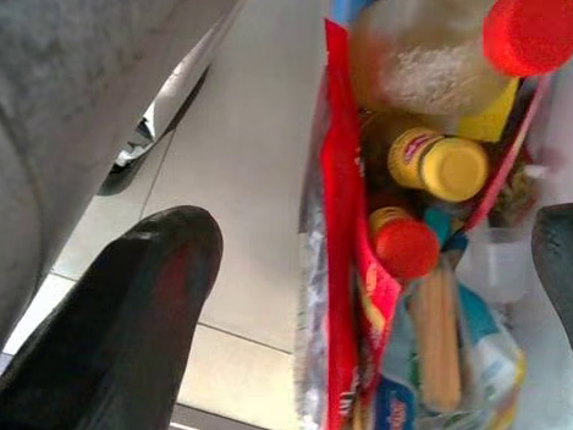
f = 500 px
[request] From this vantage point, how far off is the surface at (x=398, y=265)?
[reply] 22.4 cm.
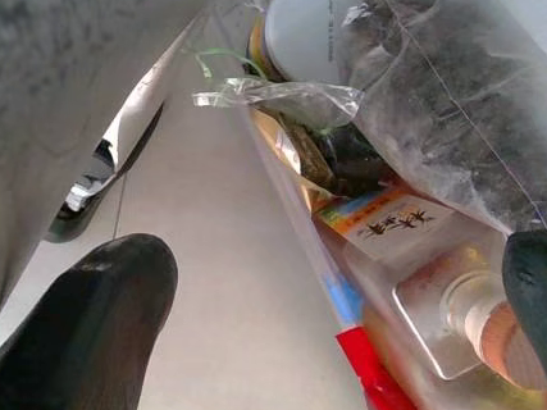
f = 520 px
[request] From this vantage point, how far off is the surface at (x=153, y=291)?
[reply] 8.7 cm.
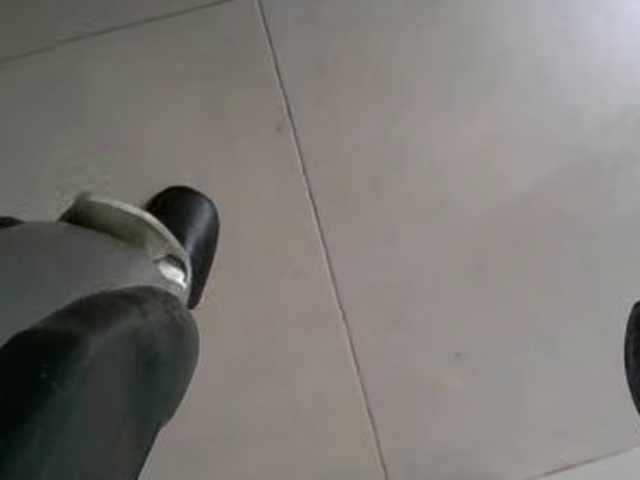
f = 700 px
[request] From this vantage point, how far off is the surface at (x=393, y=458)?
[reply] 64.5 cm.
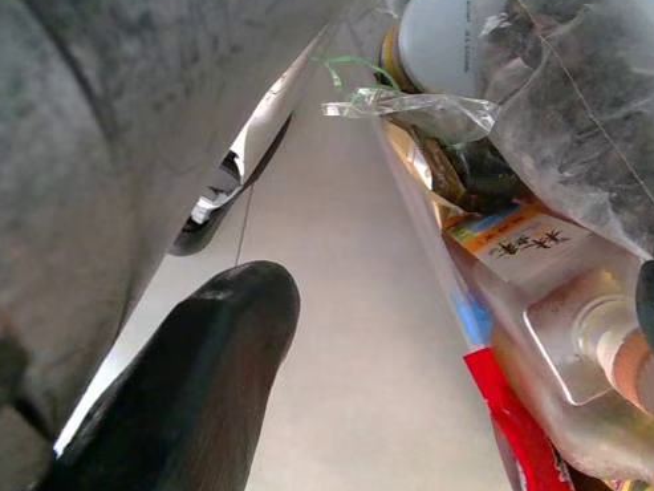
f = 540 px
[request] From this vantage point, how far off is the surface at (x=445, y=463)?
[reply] 62.1 cm.
